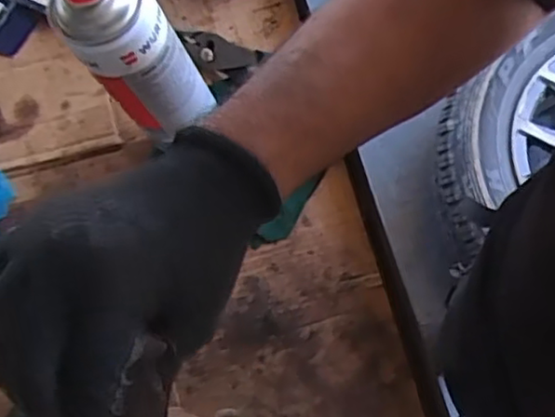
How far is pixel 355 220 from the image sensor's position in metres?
0.585

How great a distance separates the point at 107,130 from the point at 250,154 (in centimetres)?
34.9

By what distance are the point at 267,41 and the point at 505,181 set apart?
26.52 inches

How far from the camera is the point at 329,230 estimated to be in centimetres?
58.1

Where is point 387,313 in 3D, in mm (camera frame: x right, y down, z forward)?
(97, 92, 551)

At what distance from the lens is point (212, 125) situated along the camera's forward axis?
33.3 centimetres

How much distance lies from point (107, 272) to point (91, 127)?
39.3 cm

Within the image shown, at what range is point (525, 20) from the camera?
0.369 metres

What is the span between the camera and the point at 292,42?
0.352 meters

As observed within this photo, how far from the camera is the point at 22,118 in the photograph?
2.139 feet

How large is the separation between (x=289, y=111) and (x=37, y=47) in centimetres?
42.8

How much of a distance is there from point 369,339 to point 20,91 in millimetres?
408

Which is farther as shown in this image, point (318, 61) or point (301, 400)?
point (301, 400)

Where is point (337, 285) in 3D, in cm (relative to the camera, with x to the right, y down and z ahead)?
(5.4, 6.8, 56.4)

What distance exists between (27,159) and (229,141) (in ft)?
1.230

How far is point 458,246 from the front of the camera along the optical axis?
1209 mm

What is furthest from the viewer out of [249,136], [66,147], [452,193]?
[452,193]

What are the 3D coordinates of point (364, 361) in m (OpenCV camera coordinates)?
(0.074, 0.131, 0.536)

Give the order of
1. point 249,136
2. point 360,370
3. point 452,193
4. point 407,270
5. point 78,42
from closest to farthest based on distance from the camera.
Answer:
point 249,136 → point 78,42 → point 360,370 → point 452,193 → point 407,270

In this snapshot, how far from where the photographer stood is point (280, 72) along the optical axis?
0.337 meters

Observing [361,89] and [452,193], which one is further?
[452,193]

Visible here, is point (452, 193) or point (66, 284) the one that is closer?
point (66, 284)

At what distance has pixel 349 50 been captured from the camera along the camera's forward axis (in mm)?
337
